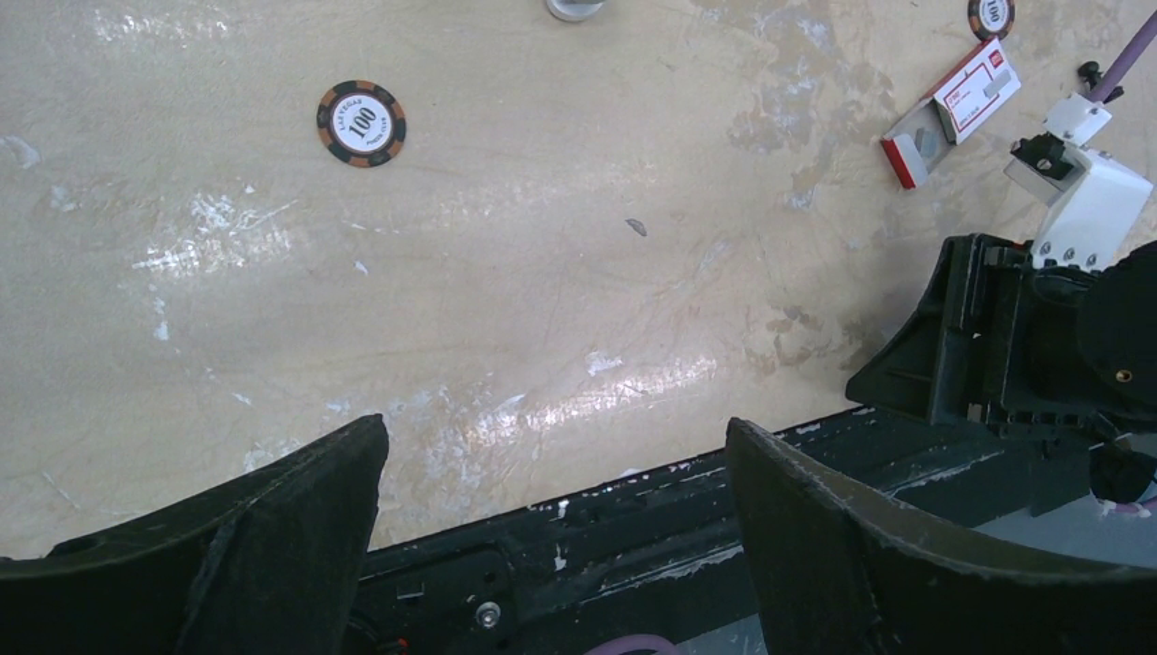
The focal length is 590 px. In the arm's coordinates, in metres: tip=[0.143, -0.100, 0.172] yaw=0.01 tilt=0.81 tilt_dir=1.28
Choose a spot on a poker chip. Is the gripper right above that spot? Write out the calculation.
Poker chip: pixel (359, 109)
Where the gripper would land: (471, 355)
Offset right in the image: about -0.053 m
Offset up in the image: about 0.119 m
Image right, in the arm's axes = (cos(yaw), sin(yaw)) = (cos(0.01), sin(0.01)) = (1.000, 0.010)
Image up, in the arm's axes = (-sin(yaw), cos(yaw)) = (-0.010, 1.000)
Move = offset right * image right + offset up * image up = -0.053 * (1.000, 0.010) + 0.119 * (-0.010, 1.000) = (-0.054, 0.118) m
Target = tip + move = (0.143, -0.100) + (-0.054, 0.118) = (0.089, 0.018) m
Length of the move = sqrt((-0.054)^2 + 0.118^2) = 0.130 m
Lined up (within 0.02 m)? 0.130 >= 0.02, so no
